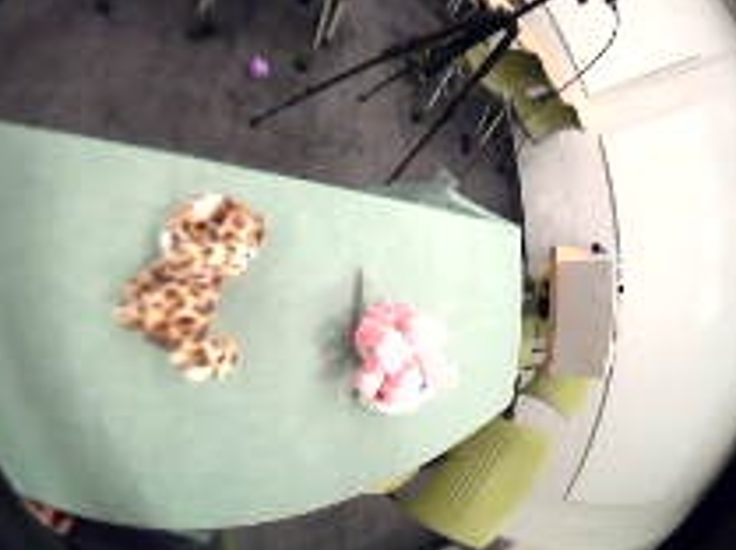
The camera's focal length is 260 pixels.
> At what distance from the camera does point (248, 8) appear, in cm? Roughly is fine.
Approximately 81 cm.
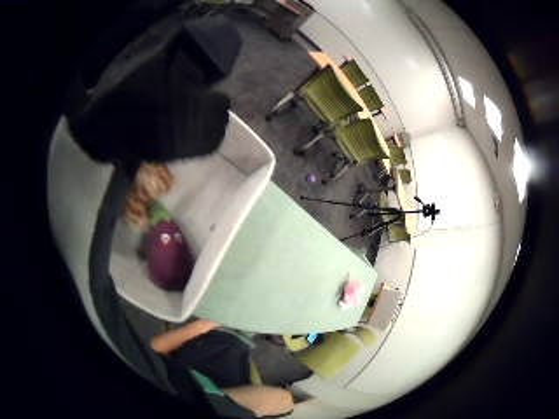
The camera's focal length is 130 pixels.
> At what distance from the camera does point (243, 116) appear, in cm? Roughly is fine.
Approximately 115 cm.
